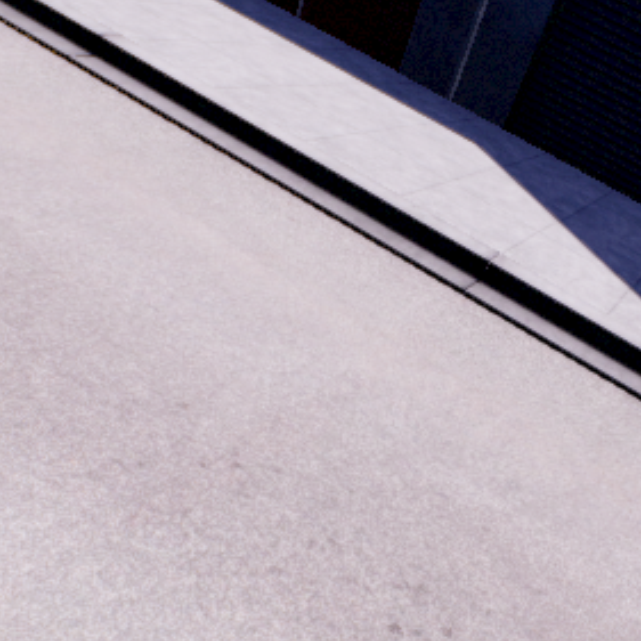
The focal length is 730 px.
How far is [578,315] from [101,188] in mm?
4280

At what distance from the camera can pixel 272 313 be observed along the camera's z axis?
18.6 feet

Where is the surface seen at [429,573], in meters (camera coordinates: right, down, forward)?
(0.60, 1.39, 3.81)

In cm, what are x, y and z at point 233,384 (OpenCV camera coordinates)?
(-51, 43, 482)

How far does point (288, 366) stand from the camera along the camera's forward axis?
203 inches

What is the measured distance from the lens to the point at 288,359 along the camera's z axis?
5223mm

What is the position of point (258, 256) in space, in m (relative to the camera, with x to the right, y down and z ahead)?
(-0.44, -0.48, 6.39)

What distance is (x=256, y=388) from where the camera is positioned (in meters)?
4.84

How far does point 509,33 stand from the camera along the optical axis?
11.8m

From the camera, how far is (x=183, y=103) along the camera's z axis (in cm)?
868

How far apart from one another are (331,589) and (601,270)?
570 cm

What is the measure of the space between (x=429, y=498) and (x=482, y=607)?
819 millimetres

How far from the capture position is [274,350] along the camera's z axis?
5.27m

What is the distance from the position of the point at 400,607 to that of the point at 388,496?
0.82 metres

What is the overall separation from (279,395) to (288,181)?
349 centimetres

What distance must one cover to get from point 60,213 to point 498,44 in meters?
8.37

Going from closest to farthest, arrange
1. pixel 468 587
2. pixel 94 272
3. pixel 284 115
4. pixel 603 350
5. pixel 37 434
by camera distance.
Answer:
pixel 468 587 → pixel 37 434 → pixel 94 272 → pixel 603 350 → pixel 284 115

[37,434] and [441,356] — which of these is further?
[441,356]

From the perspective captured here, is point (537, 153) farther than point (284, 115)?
Yes

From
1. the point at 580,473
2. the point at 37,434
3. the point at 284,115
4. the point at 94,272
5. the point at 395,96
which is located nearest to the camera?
the point at 37,434

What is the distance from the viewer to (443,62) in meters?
12.3

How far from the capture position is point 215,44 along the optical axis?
34.2ft
